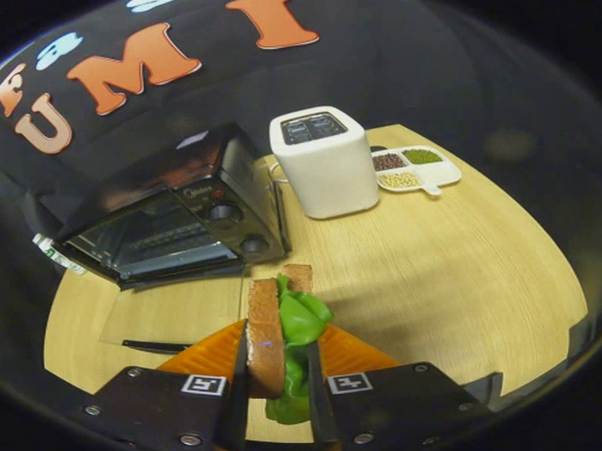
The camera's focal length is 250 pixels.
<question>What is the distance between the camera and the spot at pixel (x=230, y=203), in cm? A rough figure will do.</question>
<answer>24</answer>
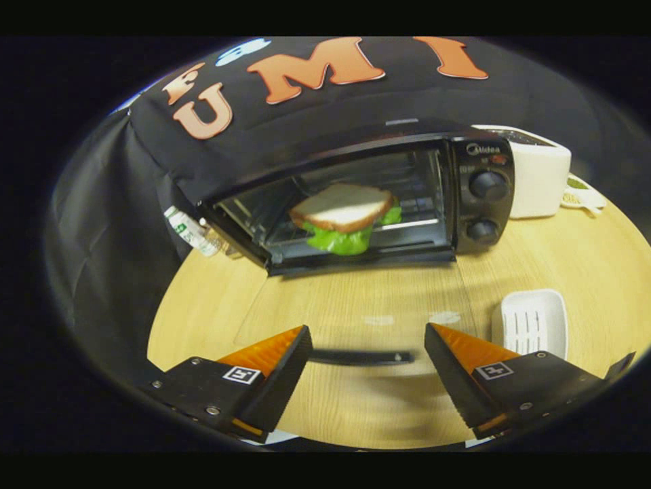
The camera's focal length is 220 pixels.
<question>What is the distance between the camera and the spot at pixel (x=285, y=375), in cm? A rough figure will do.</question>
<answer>10</answer>
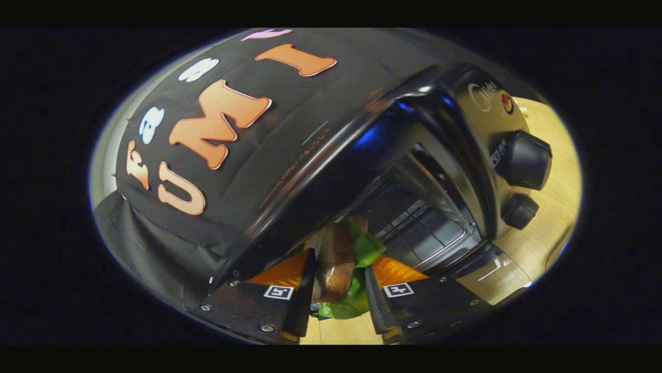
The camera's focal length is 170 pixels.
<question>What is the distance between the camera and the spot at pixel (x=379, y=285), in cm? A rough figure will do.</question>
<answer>7</answer>
